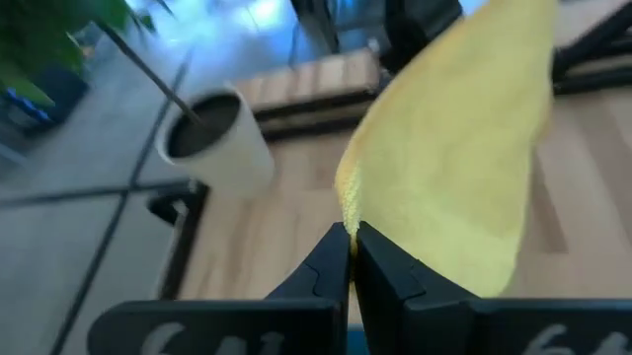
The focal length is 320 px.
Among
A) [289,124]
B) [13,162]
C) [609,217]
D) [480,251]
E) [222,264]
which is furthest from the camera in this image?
[13,162]

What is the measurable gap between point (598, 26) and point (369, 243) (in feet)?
1.505

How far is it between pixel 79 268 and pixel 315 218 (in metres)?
1.934

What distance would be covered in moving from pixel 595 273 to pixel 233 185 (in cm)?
43.6

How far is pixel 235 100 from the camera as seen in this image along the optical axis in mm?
436

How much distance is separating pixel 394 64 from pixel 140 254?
1722mm

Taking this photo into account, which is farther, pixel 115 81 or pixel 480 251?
pixel 115 81

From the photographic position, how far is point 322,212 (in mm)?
453

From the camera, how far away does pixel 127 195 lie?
1.969m

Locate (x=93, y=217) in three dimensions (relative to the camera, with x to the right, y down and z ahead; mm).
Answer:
(-1404, 229, 1971)

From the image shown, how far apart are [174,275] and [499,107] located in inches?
18.22

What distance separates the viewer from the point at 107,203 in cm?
199.8

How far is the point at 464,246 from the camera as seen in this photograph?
0.547 ft

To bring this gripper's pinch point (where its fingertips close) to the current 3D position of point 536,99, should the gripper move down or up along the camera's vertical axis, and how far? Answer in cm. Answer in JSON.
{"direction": "up", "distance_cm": 6.8}

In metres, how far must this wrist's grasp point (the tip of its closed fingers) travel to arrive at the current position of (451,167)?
0.095

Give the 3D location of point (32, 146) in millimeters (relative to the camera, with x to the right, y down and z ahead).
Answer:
(-2499, -300, 2755)

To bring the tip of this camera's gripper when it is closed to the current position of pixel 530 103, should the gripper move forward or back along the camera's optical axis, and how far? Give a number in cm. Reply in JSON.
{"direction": "forward", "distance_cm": 8.0}

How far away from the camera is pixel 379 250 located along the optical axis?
0.265 feet

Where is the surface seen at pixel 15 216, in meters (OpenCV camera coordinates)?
(-2.171, 0.255, 2.263)

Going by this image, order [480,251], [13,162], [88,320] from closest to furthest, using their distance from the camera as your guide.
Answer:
[480,251]
[88,320]
[13,162]

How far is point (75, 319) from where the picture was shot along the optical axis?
1.599 m

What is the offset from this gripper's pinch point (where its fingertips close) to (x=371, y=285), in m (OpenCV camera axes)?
(0.003, 0.007, -0.031)

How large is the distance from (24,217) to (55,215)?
0.328 meters

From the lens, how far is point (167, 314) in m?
0.035

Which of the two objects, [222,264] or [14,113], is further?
[14,113]

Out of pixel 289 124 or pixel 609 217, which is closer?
pixel 609 217

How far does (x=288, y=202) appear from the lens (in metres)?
0.482
